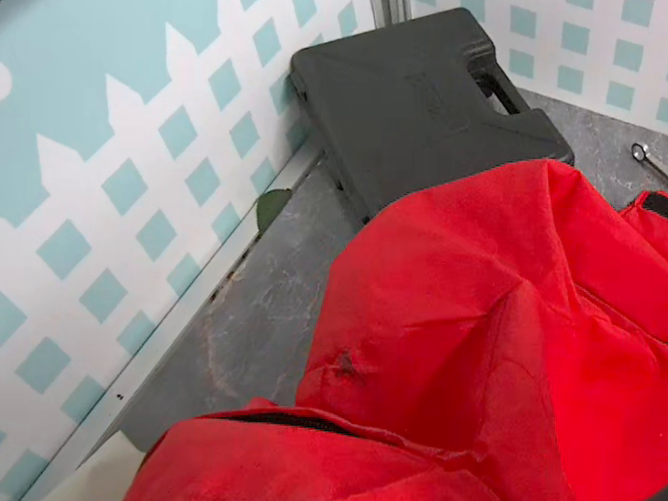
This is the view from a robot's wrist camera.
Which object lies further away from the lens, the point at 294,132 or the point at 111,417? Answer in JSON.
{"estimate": "point at 294,132"}

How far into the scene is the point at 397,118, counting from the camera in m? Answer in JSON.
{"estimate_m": 0.581}

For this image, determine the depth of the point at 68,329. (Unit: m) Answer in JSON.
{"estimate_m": 0.531}

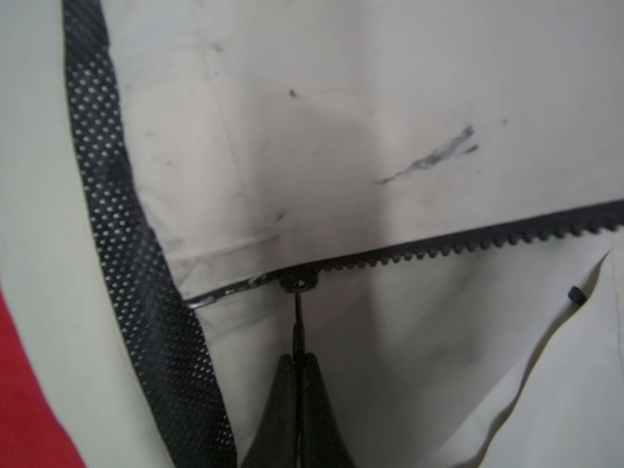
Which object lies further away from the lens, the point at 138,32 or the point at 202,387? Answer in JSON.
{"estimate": "point at 202,387"}

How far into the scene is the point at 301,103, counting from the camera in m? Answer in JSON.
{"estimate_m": 0.074}

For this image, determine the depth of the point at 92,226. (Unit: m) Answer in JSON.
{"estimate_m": 0.069}

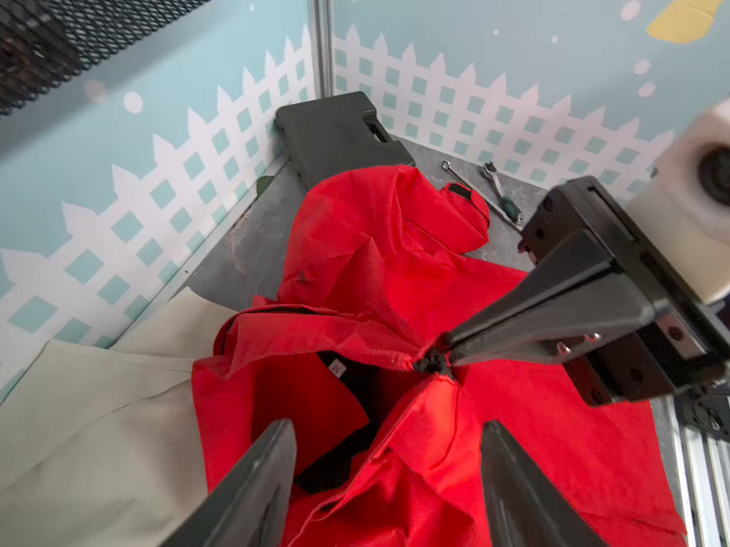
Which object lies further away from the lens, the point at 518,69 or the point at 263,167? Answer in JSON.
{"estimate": "point at 263,167"}

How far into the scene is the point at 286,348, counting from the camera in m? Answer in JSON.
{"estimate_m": 0.189}

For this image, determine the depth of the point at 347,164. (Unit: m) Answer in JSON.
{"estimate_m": 0.521}

